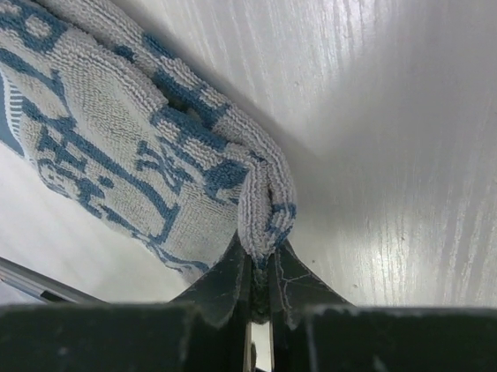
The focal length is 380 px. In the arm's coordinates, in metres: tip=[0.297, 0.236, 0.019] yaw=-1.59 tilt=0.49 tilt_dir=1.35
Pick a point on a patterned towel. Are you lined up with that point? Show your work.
Patterned towel: at (26, 53)
Where the gripper would land: (273, 215)
Gap right in the image ~ -0.079 m
Gap up in the image ~ 0.062 m
Image right, in the arm's axes = (cos(yaw), sin(yaw)) = (cos(-1.59), sin(-1.59)) = (-0.019, -1.000)
Image up, in the arm's axes = (-sin(yaw), cos(yaw)) = (1.000, -0.019)
Move = gap right * image right + gap up * image up = -0.079 * (-0.019, -1.000) + 0.062 * (1.000, -0.019) = (0.064, 0.078) m
New position = tip + move = (0.297, 0.236) + (0.064, 0.078) = (0.361, 0.314) m
Length of the move = sqrt(0.064**2 + 0.078**2) = 0.101 m
Lined up (within 0.02 m)? 0.101 >= 0.02, so no
